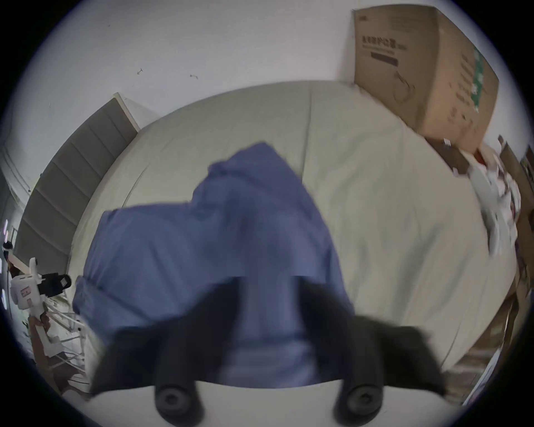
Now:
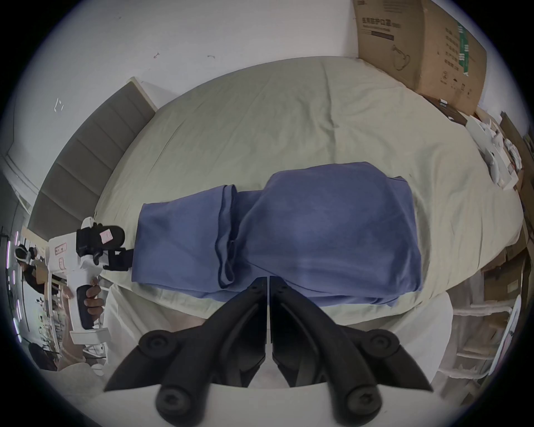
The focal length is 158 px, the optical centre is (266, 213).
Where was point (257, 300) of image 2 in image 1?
on the gripper
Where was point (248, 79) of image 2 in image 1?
[223, 112]
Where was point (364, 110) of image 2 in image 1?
[346, 186]
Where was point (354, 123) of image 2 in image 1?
[325, 217]
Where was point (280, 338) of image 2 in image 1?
on the gripper
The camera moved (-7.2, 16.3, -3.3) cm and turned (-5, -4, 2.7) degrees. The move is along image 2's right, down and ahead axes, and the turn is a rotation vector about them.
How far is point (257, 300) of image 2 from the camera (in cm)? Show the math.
Match in image 1: it moves with the camera, so can't triangulate
Estimated depth ≈ 7.7 cm
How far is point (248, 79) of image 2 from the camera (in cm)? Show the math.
Match in image 1: (223, 112)
Lens distortion: too large to triangulate
Estimated depth ≈ 52.7 cm
